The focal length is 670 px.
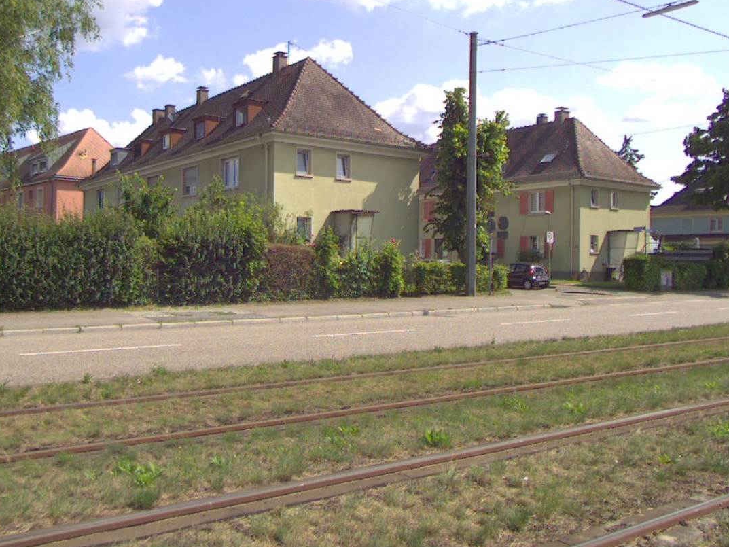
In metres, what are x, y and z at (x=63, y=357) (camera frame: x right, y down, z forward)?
(-4.60, 1.26, 9.75)

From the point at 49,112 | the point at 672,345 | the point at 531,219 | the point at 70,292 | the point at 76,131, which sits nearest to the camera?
the point at 672,345

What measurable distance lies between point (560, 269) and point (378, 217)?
1766 cm

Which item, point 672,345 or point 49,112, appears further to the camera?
point 49,112

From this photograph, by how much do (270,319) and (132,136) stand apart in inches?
1097

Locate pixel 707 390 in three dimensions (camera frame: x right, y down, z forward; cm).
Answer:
(378, 125, 827)

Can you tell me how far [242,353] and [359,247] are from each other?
16.1 metres

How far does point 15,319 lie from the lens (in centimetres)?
1488

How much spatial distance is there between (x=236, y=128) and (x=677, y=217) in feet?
182

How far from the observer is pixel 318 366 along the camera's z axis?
8621 millimetres

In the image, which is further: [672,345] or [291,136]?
[291,136]

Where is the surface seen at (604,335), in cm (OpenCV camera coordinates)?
(428, 106, 1310)

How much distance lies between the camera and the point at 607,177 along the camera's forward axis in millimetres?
45954

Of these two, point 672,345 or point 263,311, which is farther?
point 263,311

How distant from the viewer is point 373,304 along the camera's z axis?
2174 cm

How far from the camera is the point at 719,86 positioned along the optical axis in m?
42.8

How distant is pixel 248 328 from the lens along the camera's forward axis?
1470 cm

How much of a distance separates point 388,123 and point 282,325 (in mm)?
19563

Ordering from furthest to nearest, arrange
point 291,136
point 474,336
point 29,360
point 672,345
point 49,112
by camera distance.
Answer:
point 291,136, point 49,112, point 474,336, point 672,345, point 29,360

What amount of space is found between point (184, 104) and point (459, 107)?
19.4 meters

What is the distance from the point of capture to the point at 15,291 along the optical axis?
17.4m

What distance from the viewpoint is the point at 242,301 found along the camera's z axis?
21.7m

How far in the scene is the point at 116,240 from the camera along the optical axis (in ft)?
63.3
